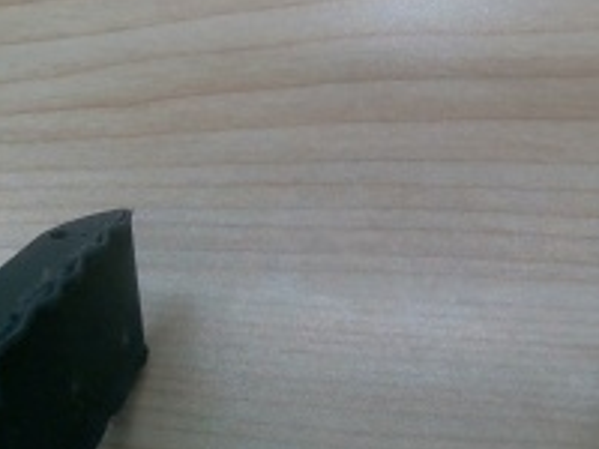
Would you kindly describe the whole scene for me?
The photo is a slightly blurry close-up of a surface with wood grain running across it. Part of the gripper reaches in at the lower left, and the rest of the surface in view is empty.
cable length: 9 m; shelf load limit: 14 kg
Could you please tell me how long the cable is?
The cable is 9 m long.
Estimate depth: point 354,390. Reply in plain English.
The camera's distance to point 354,390 comes out to 9.8 cm.
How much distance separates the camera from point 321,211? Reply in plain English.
Point 321,211 is at a depth of 11.2 cm.
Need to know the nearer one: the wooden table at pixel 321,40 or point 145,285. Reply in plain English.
The nearer to the camera, of the wooden table at pixel 321,40 and point 145,285, is point 145,285.
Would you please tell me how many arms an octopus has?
An octopus has eight arms.
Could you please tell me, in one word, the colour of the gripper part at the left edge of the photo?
Black
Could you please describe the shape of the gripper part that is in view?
It is a chunky wedge with an angled top and a bumpy edge.
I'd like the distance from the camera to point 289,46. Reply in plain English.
In this image, the depth of point 289,46 is roughly 12.9 cm.
